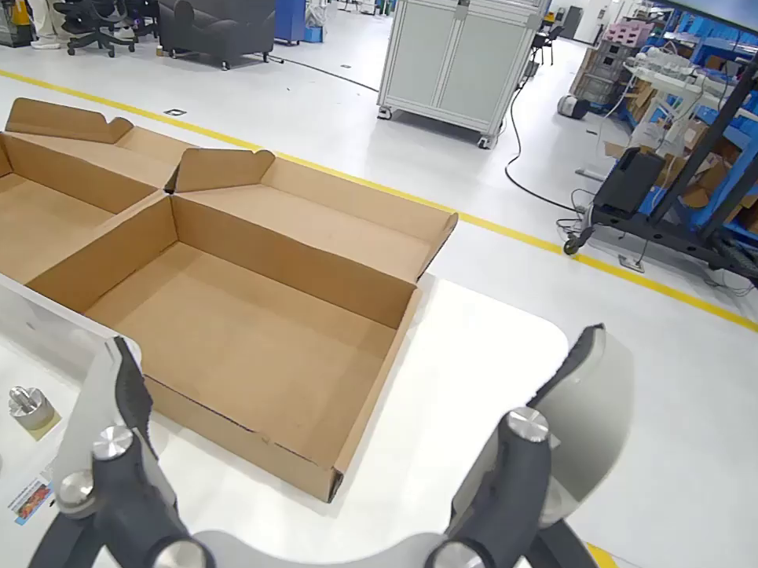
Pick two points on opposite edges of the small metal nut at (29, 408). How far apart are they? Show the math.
Physical size ≈ 3.8 cm
Endpoints: (14, 387), (43, 426)
Apparent size = sqrt((43 - 14)^2 + (426 - 387)^2) = 49 px
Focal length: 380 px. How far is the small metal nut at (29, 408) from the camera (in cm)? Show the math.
Depth = focal length * physical size / apparent size = 380 * 3.8 / 49 = 29.5 cm
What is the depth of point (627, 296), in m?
1.66
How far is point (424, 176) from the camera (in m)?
2.25
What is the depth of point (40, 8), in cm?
333.0
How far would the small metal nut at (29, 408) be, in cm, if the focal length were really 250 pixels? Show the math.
Depth = focal length * physical size / apparent size = 250 * 3.8 / 49 = 19.4 cm
